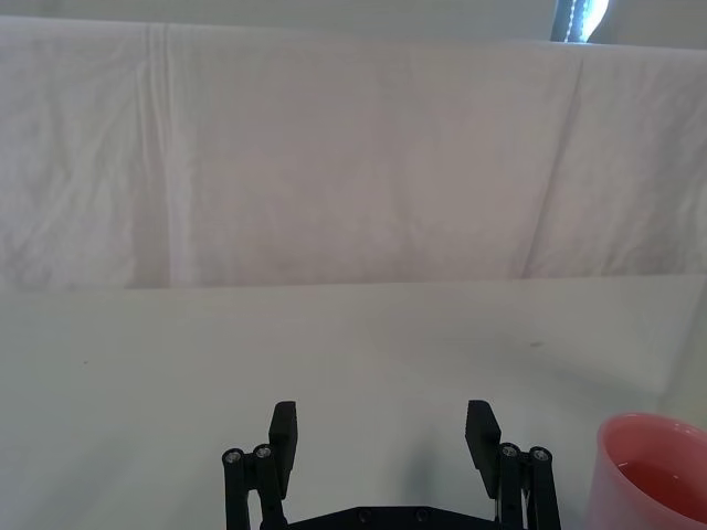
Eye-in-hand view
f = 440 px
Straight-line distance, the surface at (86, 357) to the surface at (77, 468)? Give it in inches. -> roughly 5.6in
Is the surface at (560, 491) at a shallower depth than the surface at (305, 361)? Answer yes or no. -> yes
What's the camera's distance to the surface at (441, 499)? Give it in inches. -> roughly 11.7in
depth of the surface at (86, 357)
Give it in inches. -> roughly 16.8in
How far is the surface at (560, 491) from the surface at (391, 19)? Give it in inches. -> roughly 22.4in
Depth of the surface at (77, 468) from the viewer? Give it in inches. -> roughly 12.3in
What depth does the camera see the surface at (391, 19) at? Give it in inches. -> roughly 22.8in
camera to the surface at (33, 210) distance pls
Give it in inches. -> roughly 21.1in
